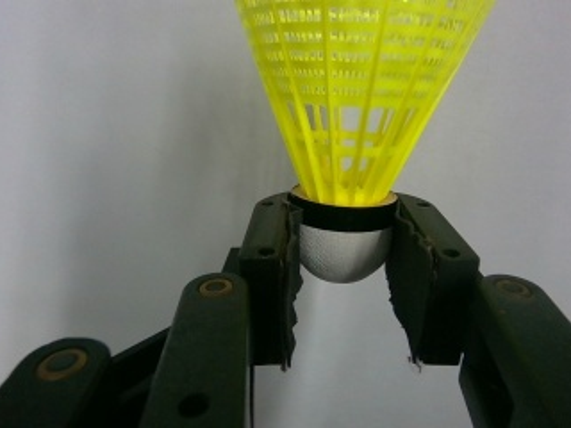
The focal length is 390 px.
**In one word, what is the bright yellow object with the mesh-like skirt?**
Shuttlecock

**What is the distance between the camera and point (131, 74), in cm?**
14.8 cm

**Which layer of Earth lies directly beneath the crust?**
The mantle

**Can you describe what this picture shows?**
A dark two-fingered gripper holds a yellow shuttlecock by its white rounded base against a plain pale background.

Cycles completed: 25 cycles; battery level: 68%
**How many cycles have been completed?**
25 cycles

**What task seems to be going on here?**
The gripper is grasping a shuttlecock.

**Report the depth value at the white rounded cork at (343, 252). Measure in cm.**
8.2 cm

